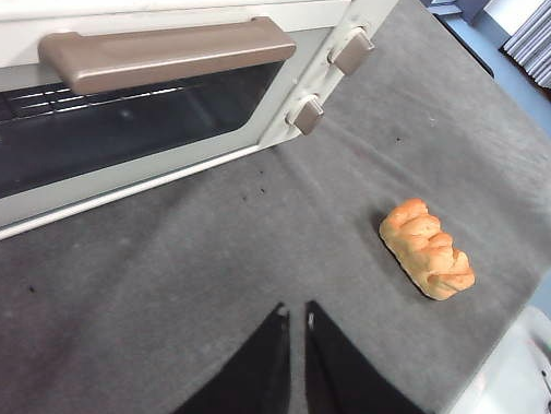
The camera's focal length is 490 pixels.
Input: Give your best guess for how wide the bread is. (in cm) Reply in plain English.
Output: 5.9cm
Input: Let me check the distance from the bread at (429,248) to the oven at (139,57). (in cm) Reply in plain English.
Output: Approximately 35.0cm.
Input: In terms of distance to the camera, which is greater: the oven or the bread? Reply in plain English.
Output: the bread
